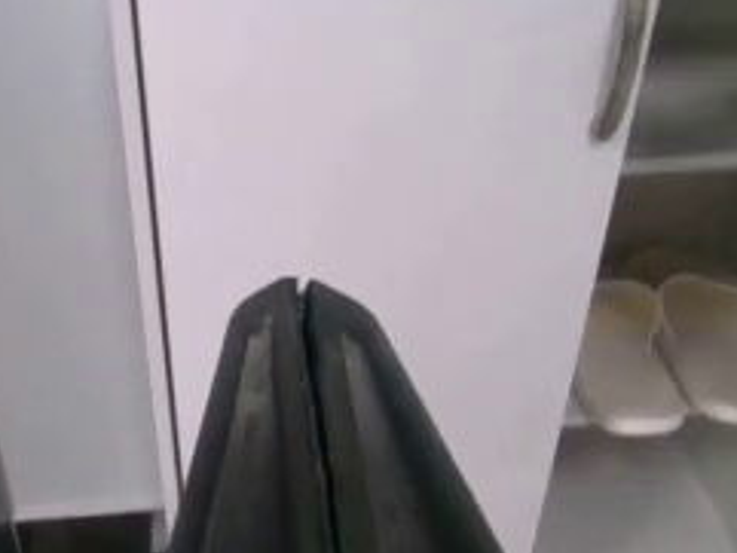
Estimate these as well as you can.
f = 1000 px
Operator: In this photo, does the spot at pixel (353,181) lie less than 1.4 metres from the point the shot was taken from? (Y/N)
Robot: Y
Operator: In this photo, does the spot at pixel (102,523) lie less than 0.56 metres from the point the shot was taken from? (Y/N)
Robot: N
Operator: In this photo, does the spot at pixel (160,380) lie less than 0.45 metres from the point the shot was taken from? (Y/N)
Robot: N
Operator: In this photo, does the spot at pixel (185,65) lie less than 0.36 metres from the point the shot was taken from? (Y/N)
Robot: N
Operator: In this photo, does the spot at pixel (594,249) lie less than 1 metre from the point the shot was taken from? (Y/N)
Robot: Y
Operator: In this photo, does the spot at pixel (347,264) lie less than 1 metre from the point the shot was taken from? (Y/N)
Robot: Y
